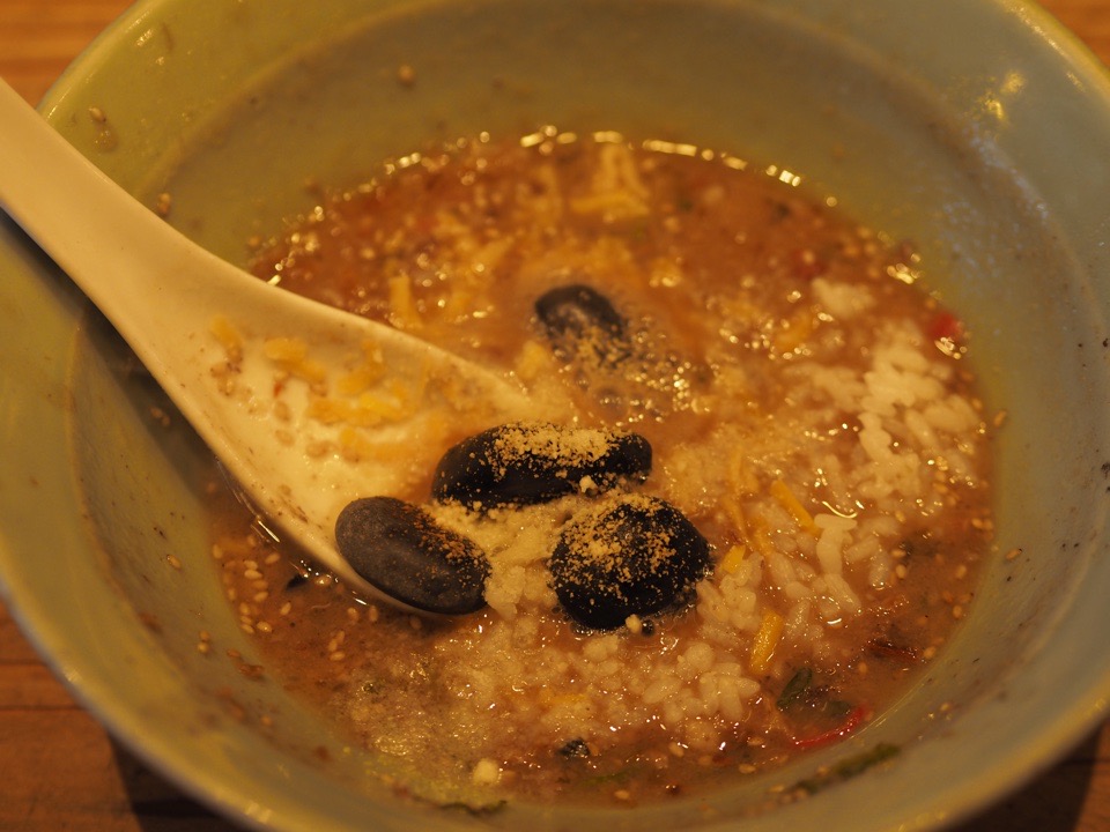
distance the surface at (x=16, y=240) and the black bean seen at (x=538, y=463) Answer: About 5.7 cm
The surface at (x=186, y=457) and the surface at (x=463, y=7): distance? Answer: About 6.3 cm
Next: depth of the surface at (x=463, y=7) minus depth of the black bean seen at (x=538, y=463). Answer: About 2.2 cm
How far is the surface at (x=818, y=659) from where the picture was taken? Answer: About 14.4 cm
